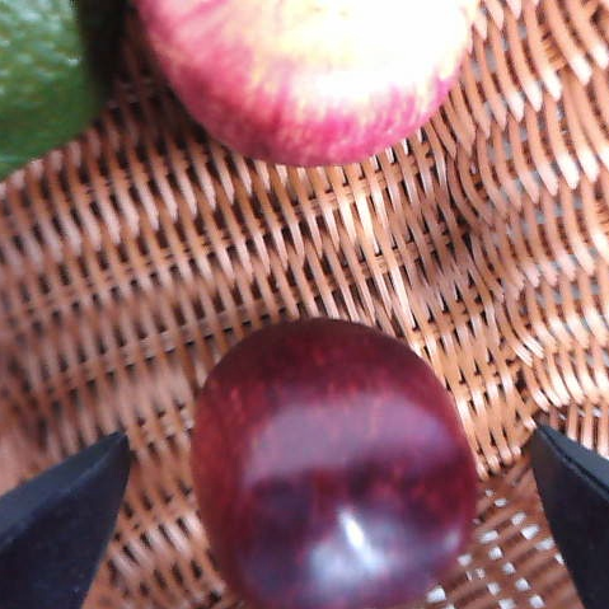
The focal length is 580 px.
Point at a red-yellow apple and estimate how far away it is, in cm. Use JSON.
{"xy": [309, 70], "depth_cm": 10.0}
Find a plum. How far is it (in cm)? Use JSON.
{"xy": [336, 464], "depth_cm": 10.7}
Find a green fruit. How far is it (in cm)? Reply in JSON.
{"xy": [0, 75], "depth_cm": 11.2}
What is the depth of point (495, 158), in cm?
15.4
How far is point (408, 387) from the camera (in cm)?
11.6
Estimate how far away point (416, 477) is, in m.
0.109
